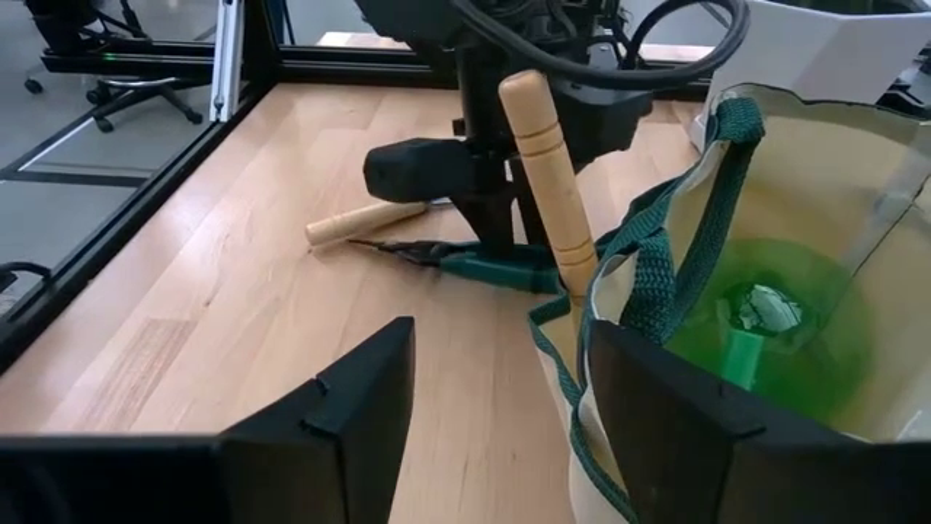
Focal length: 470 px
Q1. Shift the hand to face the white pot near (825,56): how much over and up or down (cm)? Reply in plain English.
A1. Slide 24.6 centimeters to the right and 7.4 centimeters up.

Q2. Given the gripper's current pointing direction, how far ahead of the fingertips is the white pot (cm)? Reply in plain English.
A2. 26.6 centimeters in the pointing direction.

